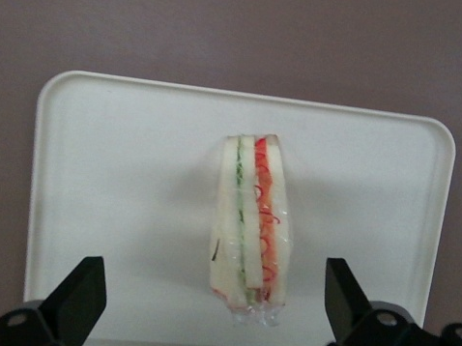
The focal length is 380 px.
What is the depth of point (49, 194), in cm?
33.6
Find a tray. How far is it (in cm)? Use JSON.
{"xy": [129, 148], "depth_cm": 33.8}
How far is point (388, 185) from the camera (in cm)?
36.2
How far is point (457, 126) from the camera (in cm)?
36.4
